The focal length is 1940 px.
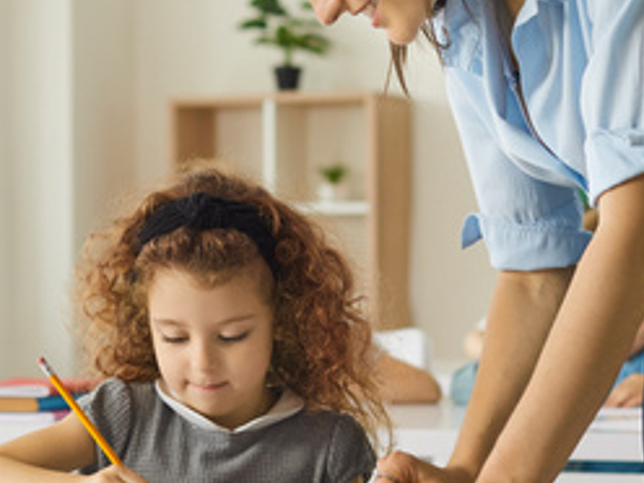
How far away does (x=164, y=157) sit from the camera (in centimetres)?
623

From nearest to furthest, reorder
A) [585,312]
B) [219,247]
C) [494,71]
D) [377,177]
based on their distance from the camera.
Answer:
[585,312] → [494,71] → [219,247] → [377,177]

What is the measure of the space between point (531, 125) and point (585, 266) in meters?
0.26

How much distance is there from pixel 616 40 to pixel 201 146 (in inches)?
192

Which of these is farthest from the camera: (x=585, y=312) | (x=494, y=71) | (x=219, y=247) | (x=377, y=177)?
(x=377, y=177)

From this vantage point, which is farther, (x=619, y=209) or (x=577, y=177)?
(x=577, y=177)

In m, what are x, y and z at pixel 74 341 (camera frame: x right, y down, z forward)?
(-0.76, 0.31, 5.94)

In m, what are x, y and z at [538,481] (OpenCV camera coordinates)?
(0.15, 0.16, 1.33)

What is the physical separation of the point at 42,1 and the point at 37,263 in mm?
808

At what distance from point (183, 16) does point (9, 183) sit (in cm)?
81

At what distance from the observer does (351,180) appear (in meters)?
5.94

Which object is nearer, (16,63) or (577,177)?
(577,177)

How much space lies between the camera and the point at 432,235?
5949 mm

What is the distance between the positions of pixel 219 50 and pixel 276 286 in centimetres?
432

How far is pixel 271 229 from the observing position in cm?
195

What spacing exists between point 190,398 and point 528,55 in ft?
1.96

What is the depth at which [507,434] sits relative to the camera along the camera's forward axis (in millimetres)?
1317

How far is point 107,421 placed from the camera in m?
1.94

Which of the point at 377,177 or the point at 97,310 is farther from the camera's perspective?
the point at 377,177

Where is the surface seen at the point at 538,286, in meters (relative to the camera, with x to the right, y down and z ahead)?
(0.18, 0.04, 1.66)

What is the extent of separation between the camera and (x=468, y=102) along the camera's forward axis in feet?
5.33

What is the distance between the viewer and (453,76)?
160cm

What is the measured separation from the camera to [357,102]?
5928 mm
